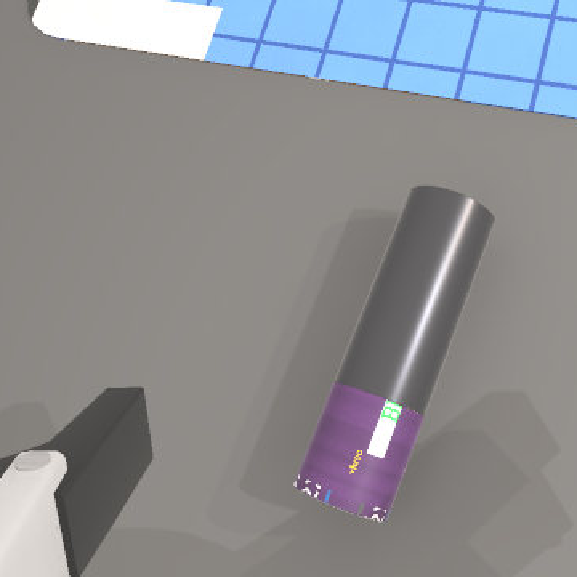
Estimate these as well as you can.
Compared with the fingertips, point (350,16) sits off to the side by 13 mm left.
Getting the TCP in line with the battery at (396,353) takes 0 mm left and 6 mm up.
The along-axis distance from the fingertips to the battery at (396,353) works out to 18 mm.
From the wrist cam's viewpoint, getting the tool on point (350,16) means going up.
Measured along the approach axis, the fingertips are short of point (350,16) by 90 mm.
